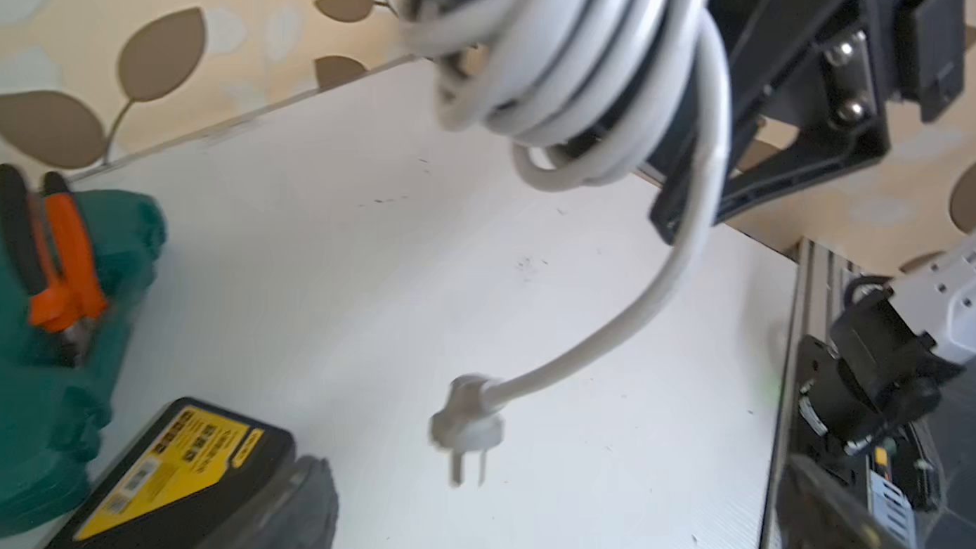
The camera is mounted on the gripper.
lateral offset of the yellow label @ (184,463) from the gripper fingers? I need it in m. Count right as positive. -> -0.237
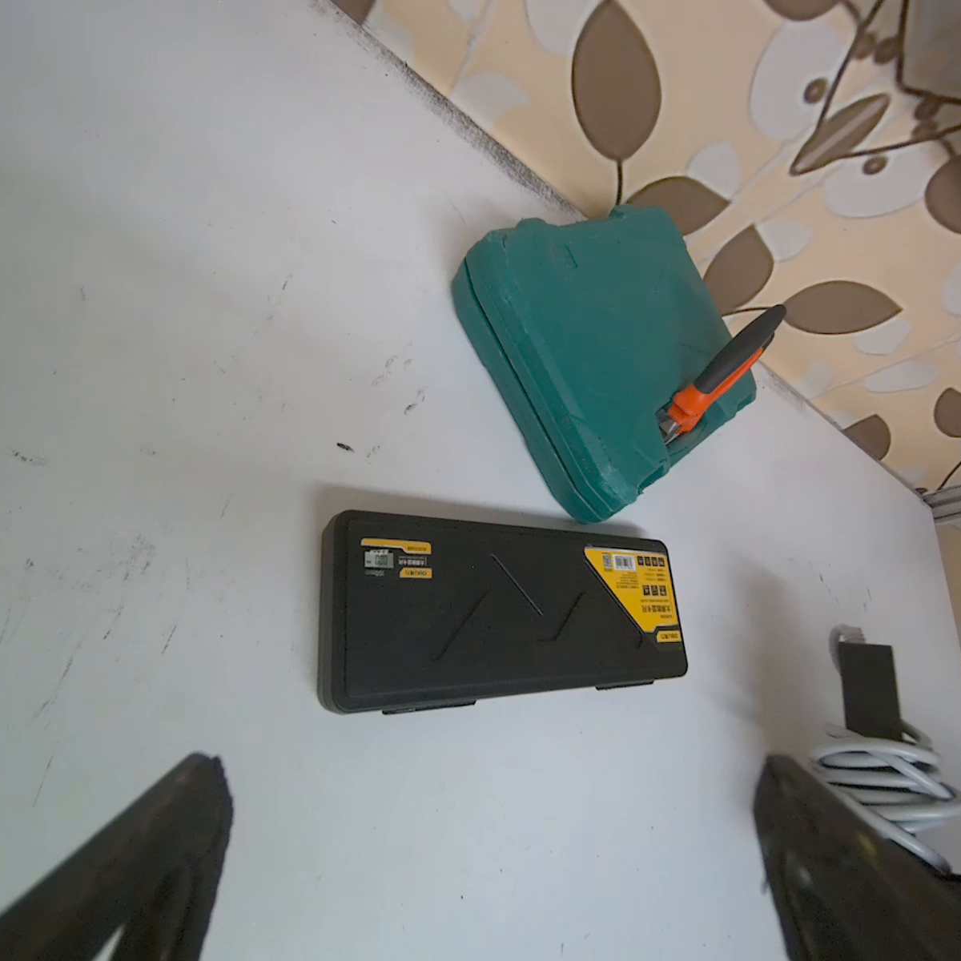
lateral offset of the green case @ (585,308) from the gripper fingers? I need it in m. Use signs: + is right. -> +0.065
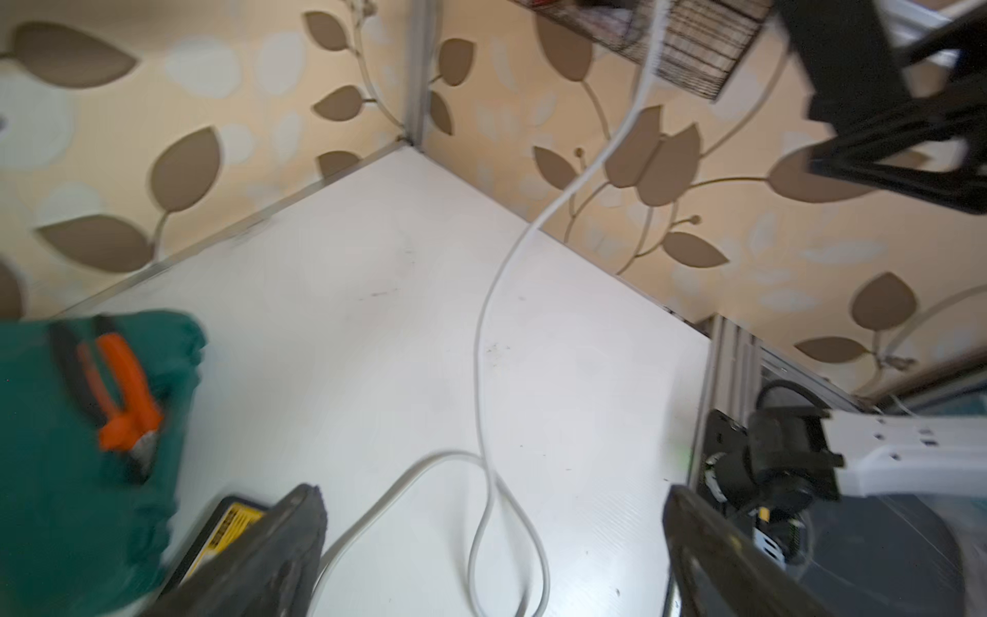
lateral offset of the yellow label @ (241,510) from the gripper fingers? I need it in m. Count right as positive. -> -0.222
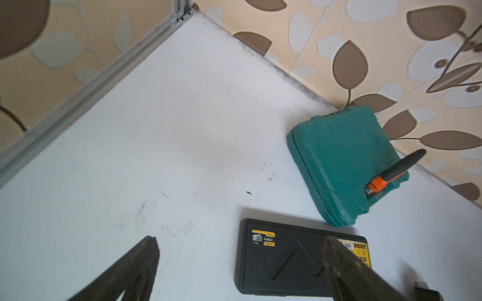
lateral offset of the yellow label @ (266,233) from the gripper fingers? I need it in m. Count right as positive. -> +0.040
